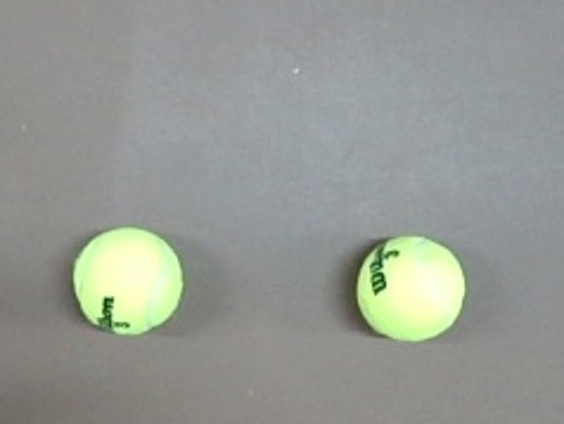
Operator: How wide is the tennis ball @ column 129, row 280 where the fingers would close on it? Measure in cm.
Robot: Around 6.5 centimeters across.
